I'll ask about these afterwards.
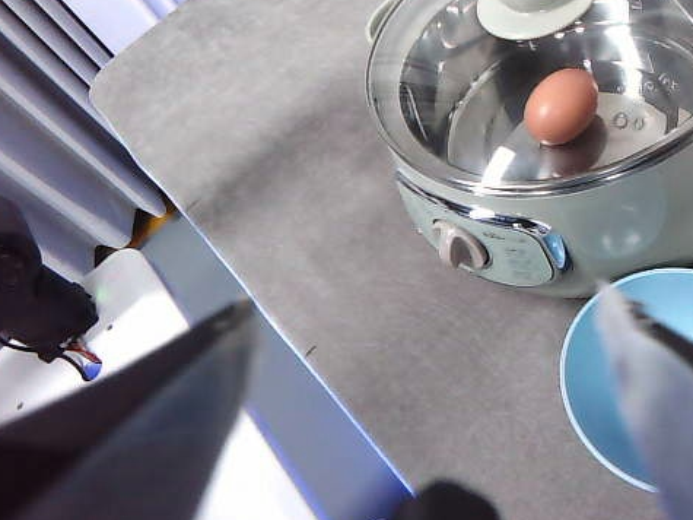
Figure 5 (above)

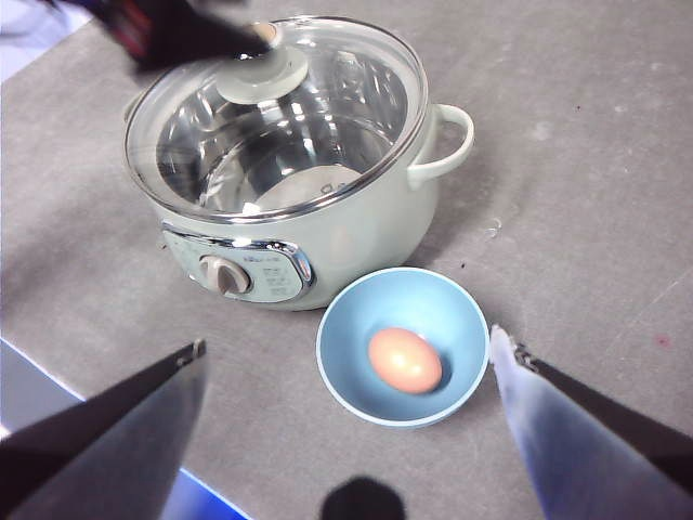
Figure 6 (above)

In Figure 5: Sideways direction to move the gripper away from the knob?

left

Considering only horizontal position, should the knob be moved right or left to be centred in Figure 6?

right

